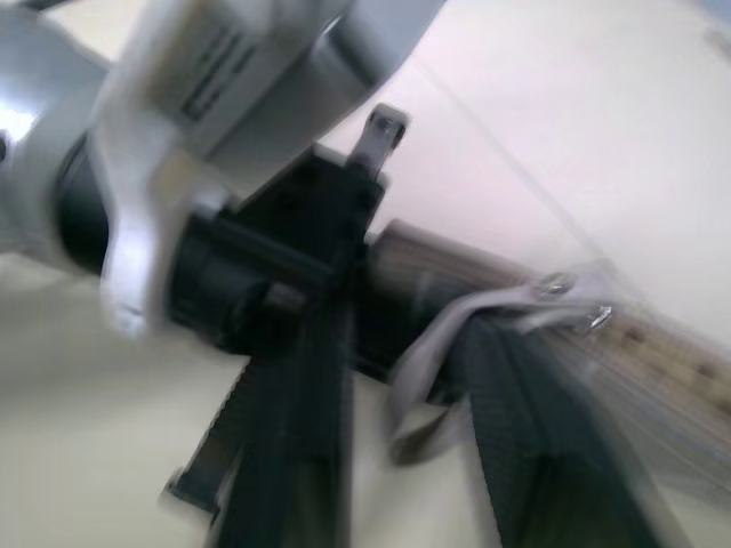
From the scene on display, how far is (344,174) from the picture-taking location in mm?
121

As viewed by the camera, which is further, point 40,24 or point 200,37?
point 40,24

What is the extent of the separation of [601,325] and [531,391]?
0.046 m

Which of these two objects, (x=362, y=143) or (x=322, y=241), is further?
(x=362, y=143)

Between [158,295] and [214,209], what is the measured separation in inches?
0.89

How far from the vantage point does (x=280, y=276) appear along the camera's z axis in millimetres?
97

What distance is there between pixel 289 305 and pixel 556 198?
248mm

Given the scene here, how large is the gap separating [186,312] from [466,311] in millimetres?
62

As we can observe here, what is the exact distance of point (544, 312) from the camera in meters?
0.098

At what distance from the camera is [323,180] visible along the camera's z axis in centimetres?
11.5

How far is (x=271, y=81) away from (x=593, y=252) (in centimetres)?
25.2

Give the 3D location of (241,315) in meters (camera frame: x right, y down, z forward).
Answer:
(-0.025, 0.009, 0.096)

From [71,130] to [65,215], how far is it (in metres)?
0.020

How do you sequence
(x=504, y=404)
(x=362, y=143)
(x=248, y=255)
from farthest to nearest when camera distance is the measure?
(x=362, y=143), (x=248, y=255), (x=504, y=404)

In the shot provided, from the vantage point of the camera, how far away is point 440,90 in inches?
13.41

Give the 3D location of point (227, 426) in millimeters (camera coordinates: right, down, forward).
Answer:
(-26, 30, 88)

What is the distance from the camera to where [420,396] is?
0.327ft

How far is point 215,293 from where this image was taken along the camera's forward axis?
0.098m

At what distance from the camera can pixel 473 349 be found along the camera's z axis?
0.271 ft

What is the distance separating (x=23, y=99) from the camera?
0.346ft

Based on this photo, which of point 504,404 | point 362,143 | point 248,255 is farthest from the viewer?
point 362,143

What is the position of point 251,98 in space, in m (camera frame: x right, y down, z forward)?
(-0.018, -0.029, 0.074)

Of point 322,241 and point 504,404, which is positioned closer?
point 504,404
